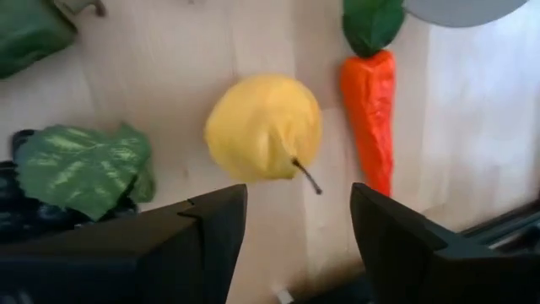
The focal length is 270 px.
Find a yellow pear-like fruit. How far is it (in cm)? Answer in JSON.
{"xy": [263, 127], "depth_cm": 14.6}
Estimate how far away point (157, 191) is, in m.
0.21
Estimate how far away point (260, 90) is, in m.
0.16
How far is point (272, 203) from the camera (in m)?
0.25
